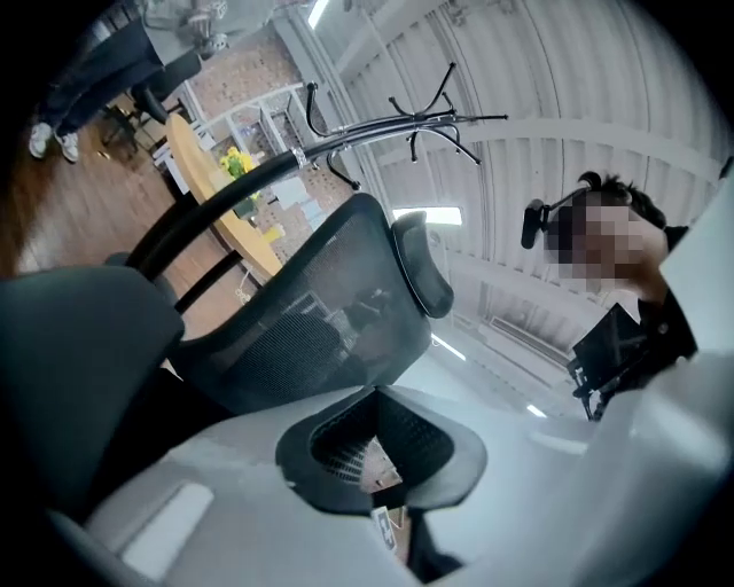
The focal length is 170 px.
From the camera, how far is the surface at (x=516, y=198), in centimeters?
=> Close to 117.6 cm.
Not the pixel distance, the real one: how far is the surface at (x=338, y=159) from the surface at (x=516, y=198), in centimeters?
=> Looks like 232.1 cm.
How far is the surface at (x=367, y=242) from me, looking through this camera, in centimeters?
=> It's about 34.8 cm away.
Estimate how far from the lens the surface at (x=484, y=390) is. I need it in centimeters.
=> Roughly 283.2 cm from the viewpoint.
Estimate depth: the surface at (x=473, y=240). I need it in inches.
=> About 73.7 in.
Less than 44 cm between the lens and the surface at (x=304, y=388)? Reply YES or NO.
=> YES.
